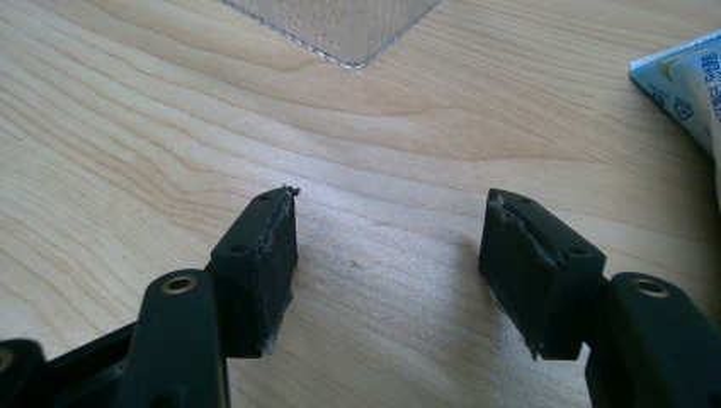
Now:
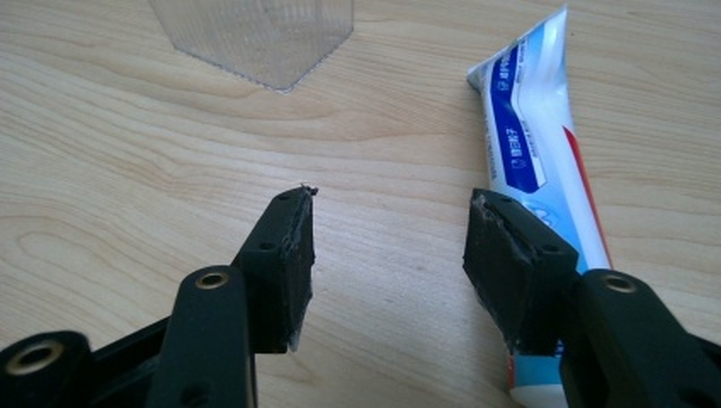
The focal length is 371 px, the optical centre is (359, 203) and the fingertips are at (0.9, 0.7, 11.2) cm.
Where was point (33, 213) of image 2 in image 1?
out of view
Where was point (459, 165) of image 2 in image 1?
[637, 222]
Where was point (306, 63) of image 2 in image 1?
[390, 29]
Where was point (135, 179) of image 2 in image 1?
[121, 187]
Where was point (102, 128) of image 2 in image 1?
[83, 97]
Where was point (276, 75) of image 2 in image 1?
[345, 42]
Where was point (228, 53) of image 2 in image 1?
[277, 2]
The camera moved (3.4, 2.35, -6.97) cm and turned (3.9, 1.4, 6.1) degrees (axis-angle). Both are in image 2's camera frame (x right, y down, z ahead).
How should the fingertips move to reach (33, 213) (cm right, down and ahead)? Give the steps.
In image 1: out of view, so can't triangulate
Estimated depth ≈ 17.9 cm
Right of the camera ≈ -15.9 cm
Down from the camera ≈ 0.5 cm
From the fingertips = (right, down, depth) - fingertips = (-15.9, 0.5, 17.9) - (0.9, 0.7, 11.2) = (-16.8, -0.2, 6.7) cm
Would the fingertips close on that exact spot? no
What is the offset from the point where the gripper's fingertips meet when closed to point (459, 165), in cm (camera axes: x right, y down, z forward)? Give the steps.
In image 1: (637, 222)
Lens distortion: small
Without the rotation = (637, 222) rotated by (-3.9, -1.4, -6.1) degrees = (626, 218)
Parallax in x = 626 - 459 = 167 px
Pixels from centre = 626 - 359 = 267 px
Depth = (focal length * move right - pixels from centre * move ahead) / parallax = (371 * 3.4 - 267 * (-6.97)) / 167 = (1261.4 - (-1860.99)) / 167 = 3122.39 / 167 = 18.7 cm
Right of the camera = (x - centre x) * depth / focal length = (459 - 359) * 18.7 / 371 = 5.0 cm
Down from the camera = (y - centre y) * depth / focal length = (165 - 203) * 18.7 / 371 = -1.9 cm
From the fingertips = (right, down, depth) - fingertips = (5.0, -1.9, 18.7) - (0.9, 0.7, 11.2) = (4.1, -2.6, 7.5) cm
Would the fingertips close on that exact spot? no
